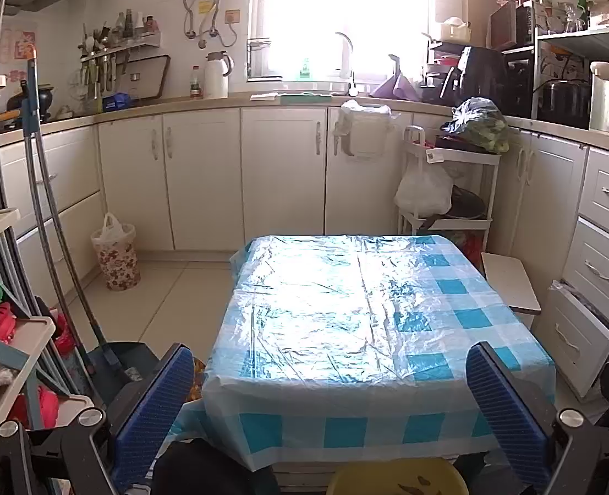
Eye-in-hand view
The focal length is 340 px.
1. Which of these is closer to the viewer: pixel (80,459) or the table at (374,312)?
Pixel (80,459) is nearer.
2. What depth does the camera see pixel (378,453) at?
It's 397 millimeters away.
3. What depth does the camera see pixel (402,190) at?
It's roughly 1266 millimeters from the lens.
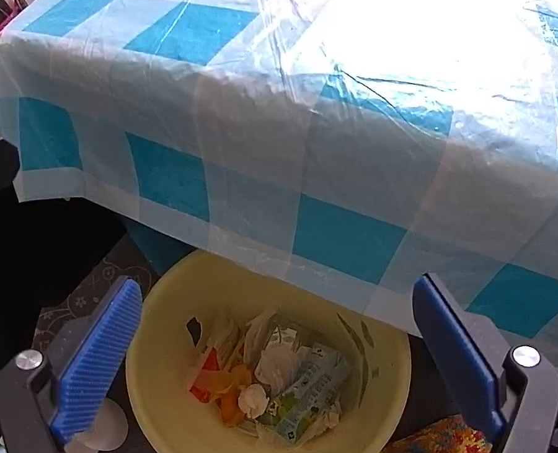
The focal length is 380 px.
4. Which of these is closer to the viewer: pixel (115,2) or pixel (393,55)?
Pixel (393,55) is nearer.
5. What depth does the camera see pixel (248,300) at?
It's 415 millimeters away.
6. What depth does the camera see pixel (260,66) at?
It's roughly 156 millimeters from the lens.
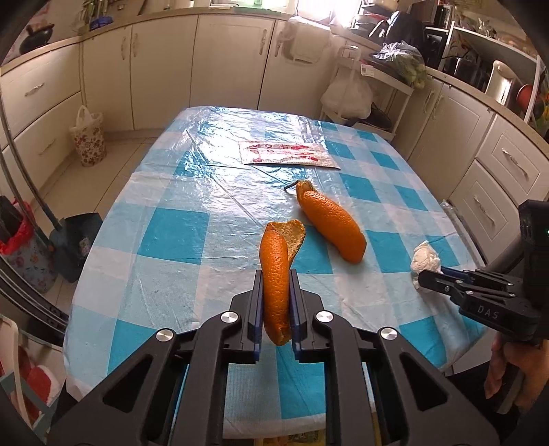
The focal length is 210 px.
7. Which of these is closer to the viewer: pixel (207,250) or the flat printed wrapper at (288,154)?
Pixel (207,250) is nearer.
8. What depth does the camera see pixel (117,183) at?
It's 766 millimeters away.
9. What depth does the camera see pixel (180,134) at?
It's roughly 284 millimeters from the lens.
